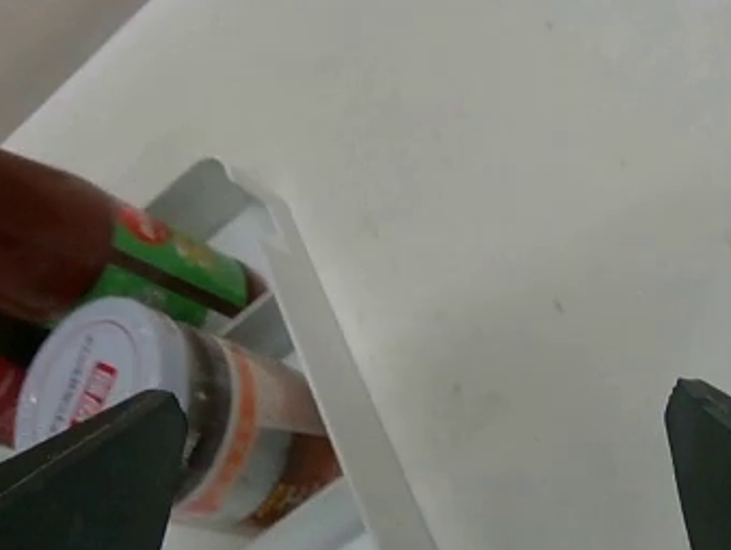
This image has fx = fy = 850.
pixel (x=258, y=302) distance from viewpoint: 31.9 centimetres
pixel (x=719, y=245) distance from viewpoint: 25.7 centimetres
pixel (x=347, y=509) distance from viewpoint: 28.4 centimetres
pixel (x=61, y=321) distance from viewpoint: 26.8 centimetres
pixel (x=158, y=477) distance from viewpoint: 14.1 centimetres
